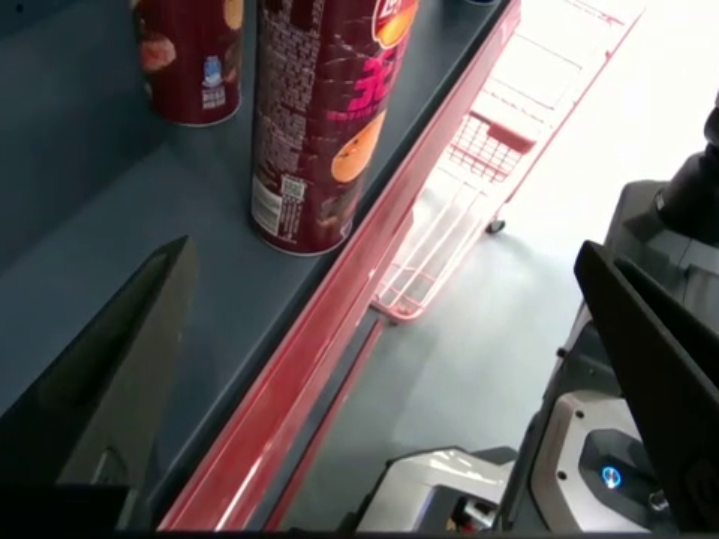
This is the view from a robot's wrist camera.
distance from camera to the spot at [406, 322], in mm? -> 1393 millimetres
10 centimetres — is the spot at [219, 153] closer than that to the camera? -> no
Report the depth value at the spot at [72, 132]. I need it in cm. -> 31.6 centimetres
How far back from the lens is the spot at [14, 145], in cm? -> 30.2 centimetres
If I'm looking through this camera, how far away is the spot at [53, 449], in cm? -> 6.8 centimetres
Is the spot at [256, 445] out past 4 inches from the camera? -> yes
